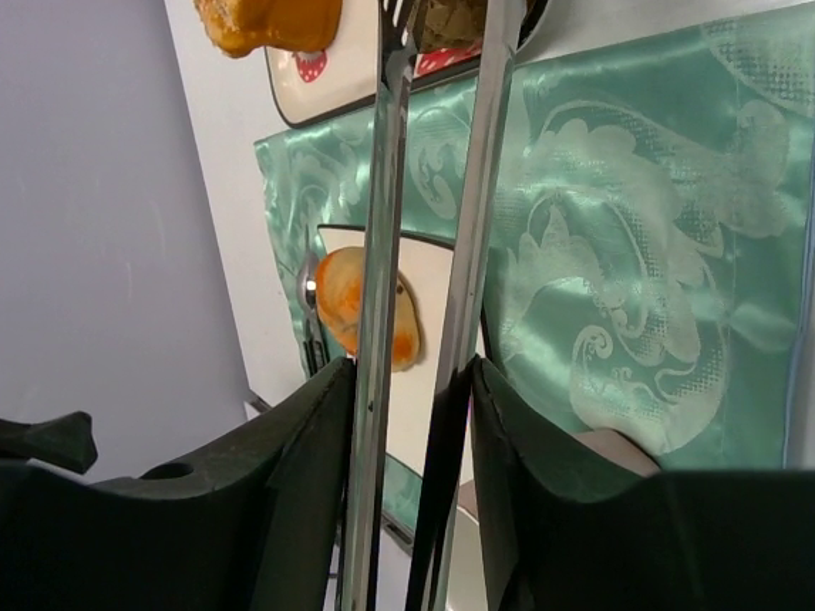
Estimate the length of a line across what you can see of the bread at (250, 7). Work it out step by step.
Actual size ≈ 11.2 cm
Opposite edges: (196, 7), (340, 7)
Apparent size = 340 - 196 = 144 px
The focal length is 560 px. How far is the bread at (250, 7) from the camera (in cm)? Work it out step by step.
Depth = focal length * actual size / apparent size = 560 * 11.2 / 144 = 43.6 cm
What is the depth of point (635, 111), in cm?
24.4
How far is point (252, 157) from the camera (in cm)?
65.0
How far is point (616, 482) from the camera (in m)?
0.07
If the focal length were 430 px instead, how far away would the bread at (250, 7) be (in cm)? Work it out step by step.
Depth = focal length * actual size / apparent size = 430 * 11.2 / 144 = 33.4 cm
